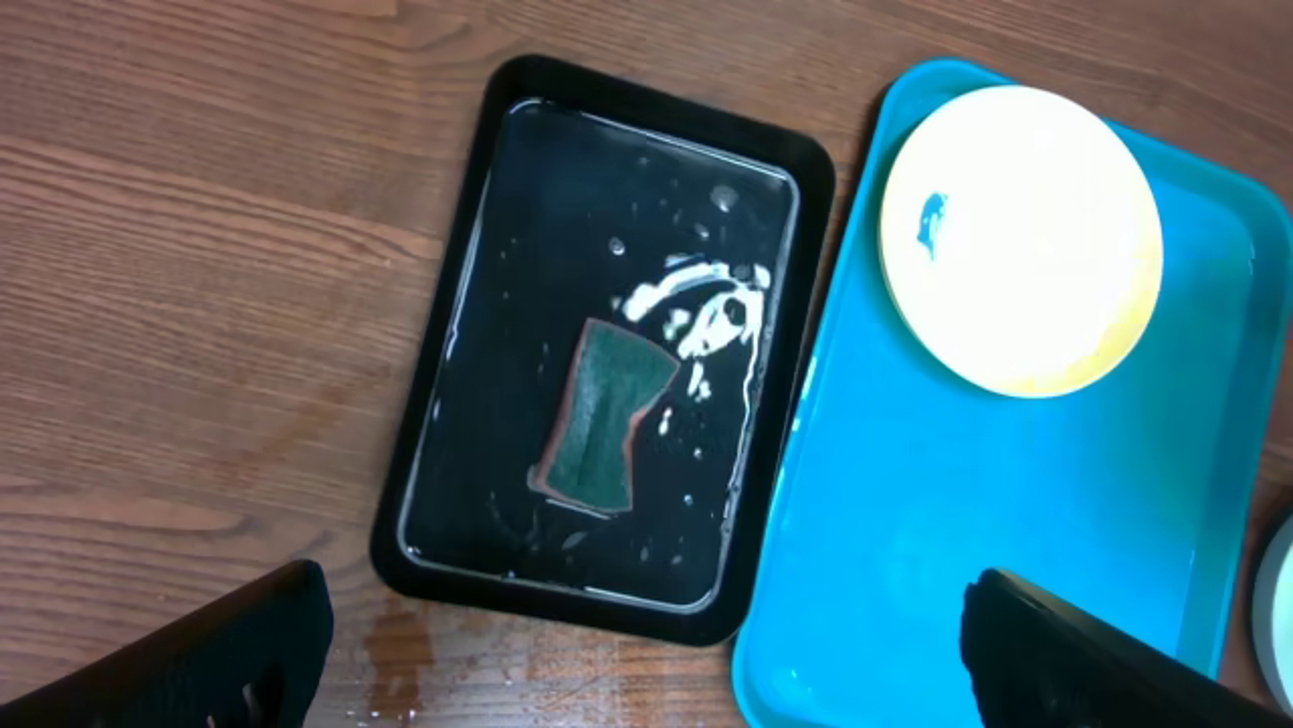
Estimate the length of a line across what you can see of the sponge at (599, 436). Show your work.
Actual size: about 9.8 cm
Edges: (575, 506), (636, 334)
Size in the image = sqrt((636 - 575)^2 + (506 - 334)^2) = 182 px
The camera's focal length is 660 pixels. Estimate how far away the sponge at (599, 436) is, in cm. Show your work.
Depth = focal length * actual size / size in the image = 660 * 9.8 / 182 = 35.5 cm
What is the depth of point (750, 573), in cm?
36.0
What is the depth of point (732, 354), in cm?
36.9
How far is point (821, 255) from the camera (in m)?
0.385
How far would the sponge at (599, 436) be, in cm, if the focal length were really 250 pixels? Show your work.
Depth = focal length * actual size / size in the image = 250 * 9.8 / 182 = 13.5 cm
